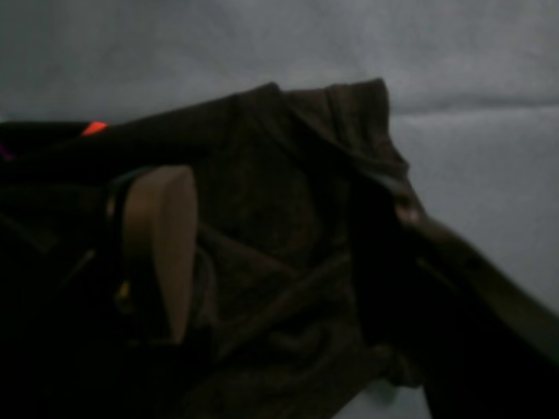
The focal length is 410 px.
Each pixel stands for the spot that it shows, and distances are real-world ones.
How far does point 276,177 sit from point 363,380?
111mm

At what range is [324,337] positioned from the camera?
0.203 metres

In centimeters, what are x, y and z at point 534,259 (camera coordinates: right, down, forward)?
(15.0, 2.9, 24.6)

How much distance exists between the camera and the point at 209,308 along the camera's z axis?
0.635 ft

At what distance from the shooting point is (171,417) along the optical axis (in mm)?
185

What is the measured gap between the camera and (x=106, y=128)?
20.4 cm

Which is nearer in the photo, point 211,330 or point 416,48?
point 211,330

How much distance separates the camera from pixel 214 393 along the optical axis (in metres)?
0.190

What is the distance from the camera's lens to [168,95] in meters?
0.232

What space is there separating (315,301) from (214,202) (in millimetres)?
71

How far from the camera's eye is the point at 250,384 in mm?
193

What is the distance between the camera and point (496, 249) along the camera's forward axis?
243 millimetres

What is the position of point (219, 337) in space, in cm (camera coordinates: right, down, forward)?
(-2.8, 6.0, 19.2)

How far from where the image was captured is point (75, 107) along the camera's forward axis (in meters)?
0.222

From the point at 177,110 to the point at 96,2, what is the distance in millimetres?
92

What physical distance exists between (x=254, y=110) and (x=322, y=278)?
9.4cm

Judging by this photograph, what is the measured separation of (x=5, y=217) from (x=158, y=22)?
0.137m

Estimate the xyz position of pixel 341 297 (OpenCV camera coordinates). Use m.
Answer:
(0.031, 0.045, 0.209)
